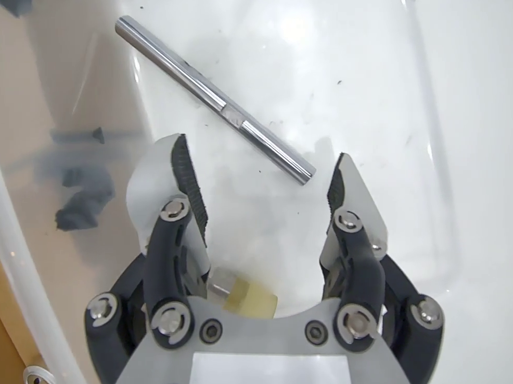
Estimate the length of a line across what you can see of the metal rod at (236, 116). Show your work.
Real span ≈ 16.1 cm
Edges: (118, 19), (311, 178)
Span in the image = √((311 − 118)² + (178 − 19)²) = 250 px
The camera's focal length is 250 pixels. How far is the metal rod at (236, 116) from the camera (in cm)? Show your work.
Distance from the camera = focal length × real span ÷ span in the image = 250 × 16.1 ÷ 250 = 16.1 cm
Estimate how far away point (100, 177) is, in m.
0.123
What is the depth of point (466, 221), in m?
0.150
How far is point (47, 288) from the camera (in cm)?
8.7
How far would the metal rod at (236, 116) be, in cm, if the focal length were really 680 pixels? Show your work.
Distance from the camera = focal length × real span ÷ span in the image = 680 × 16.1 ÷ 250 = 43.8 cm
